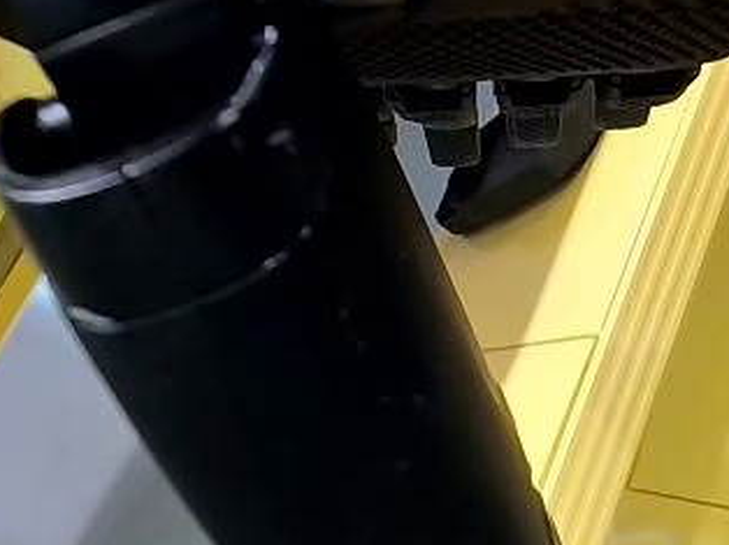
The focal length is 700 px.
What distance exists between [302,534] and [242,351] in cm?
2.1

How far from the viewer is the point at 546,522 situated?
0.08 metres

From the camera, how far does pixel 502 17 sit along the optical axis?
0.06 metres

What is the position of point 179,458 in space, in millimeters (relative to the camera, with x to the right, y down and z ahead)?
(-16, 17, 65)

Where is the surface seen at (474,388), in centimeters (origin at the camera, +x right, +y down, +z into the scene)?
(1.1, 1.2, 7.0)

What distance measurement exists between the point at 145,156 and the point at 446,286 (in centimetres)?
3.0

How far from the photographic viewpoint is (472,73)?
0.07 meters

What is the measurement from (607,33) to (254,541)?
0.191ft

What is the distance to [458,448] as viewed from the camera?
67 millimetres

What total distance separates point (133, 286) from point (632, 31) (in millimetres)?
49

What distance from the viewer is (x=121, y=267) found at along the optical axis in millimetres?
57

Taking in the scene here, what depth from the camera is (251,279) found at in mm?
57

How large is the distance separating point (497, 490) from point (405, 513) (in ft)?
0.04

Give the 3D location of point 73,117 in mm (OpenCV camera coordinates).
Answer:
(-21, -11, 56)

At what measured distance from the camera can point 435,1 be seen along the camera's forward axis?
59 mm

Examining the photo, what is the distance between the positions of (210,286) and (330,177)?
0.01 meters

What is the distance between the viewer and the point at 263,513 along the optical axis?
0.07 m

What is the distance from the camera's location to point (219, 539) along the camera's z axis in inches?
2.74
